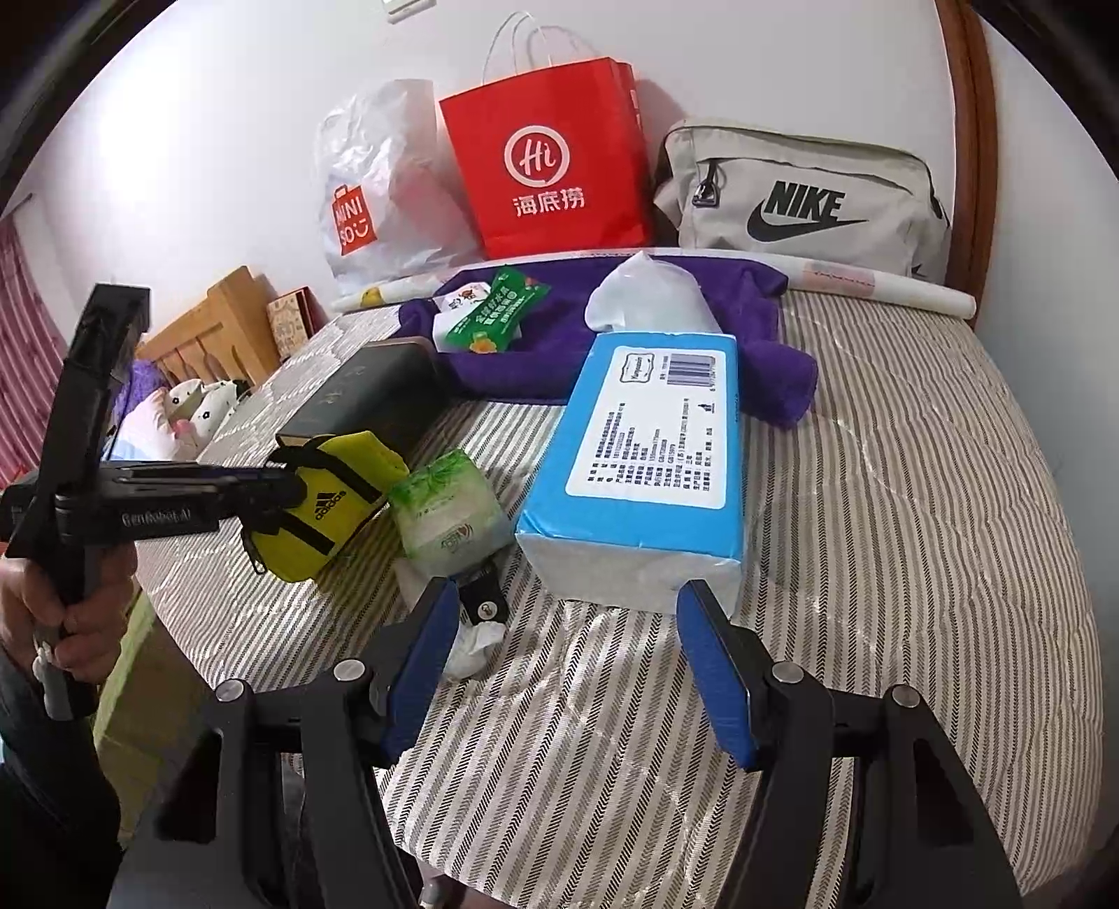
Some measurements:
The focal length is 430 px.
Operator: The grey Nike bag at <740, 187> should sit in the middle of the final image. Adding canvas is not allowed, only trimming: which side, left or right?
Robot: Left
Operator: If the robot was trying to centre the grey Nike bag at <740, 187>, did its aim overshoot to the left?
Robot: Yes
